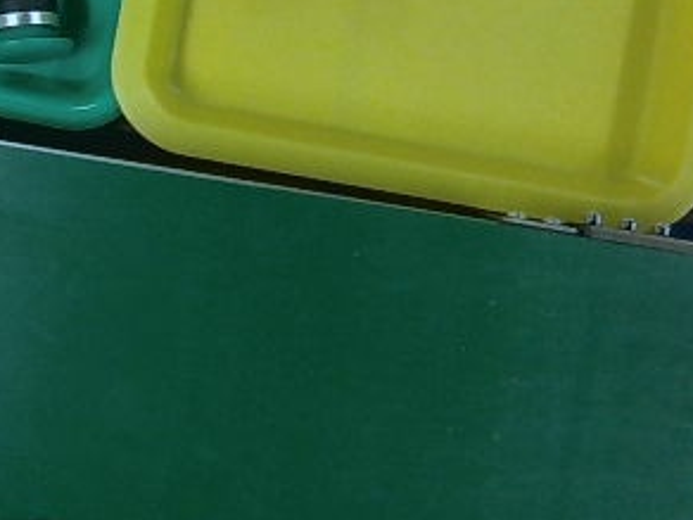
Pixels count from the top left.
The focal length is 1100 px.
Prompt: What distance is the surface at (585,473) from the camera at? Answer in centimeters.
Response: Somewhere near 45.0 centimeters.

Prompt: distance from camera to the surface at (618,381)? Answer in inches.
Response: Roughly 17.6 inches.

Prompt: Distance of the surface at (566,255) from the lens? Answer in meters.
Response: The camera is 0.439 meters from the surface at (566,255).

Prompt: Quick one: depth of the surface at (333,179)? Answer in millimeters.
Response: About 466 millimeters from the camera.

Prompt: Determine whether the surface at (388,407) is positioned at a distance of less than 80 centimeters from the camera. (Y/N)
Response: Y.

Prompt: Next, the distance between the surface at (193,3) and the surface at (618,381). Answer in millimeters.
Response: I get 239 millimeters.

